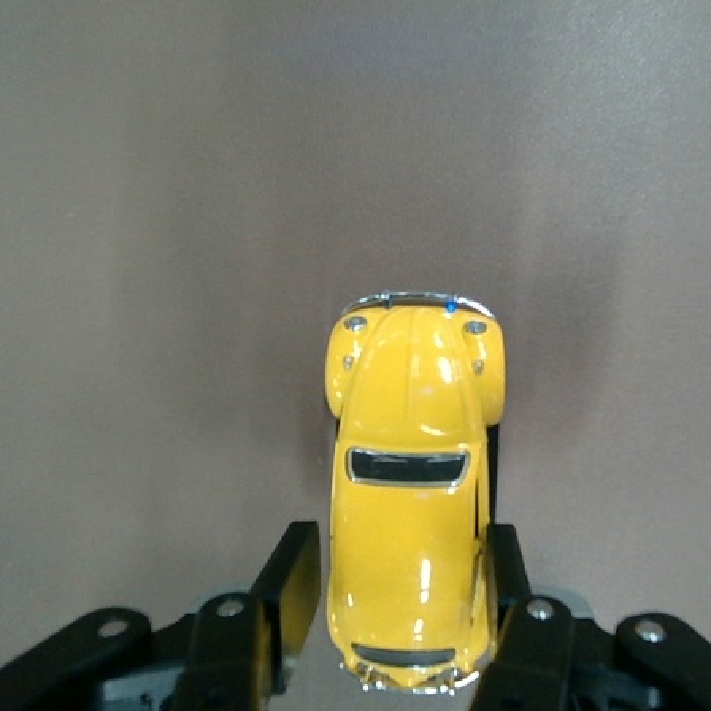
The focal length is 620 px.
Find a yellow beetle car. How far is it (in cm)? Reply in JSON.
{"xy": [416, 362], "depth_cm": 14.3}
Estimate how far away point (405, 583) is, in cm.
14.2
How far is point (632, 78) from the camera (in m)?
0.16
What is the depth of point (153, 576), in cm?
18.0
